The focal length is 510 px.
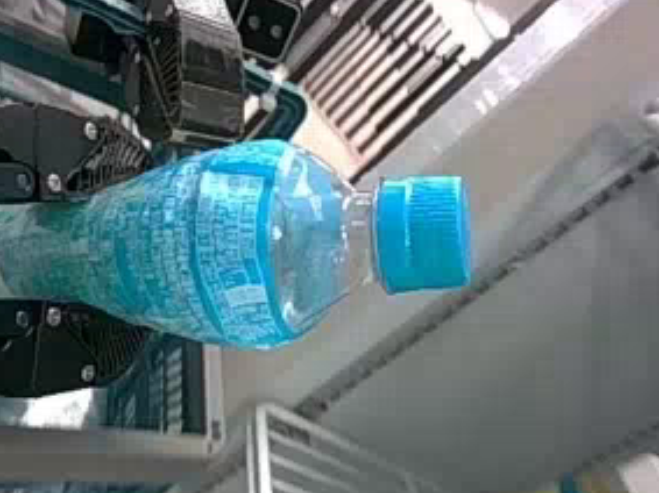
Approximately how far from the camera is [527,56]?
0.850 feet

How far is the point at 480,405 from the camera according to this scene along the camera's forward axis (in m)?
0.395

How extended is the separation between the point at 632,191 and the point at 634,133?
3.8 cm

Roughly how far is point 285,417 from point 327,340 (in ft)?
0.213

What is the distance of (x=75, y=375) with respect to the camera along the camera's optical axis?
5.43 inches

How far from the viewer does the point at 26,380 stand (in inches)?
4.93

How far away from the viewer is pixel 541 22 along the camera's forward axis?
262mm

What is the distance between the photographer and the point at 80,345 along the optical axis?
140 mm

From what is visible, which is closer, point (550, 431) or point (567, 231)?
point (567, 231)

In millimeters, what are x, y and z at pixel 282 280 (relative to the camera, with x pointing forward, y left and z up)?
(124, 12, -8)

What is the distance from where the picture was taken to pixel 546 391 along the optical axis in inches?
15.75

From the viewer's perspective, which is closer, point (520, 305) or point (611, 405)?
point (520, 305)

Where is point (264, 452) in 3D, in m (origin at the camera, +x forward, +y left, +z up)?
(0.303, 0.040, -0.124)

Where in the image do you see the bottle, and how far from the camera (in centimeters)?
[241, 243], 11.9 centimeters

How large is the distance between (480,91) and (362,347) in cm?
17.2

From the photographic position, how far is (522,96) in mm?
254

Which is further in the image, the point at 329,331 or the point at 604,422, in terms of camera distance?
the point at 604,422

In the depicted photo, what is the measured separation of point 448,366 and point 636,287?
0.137 metres
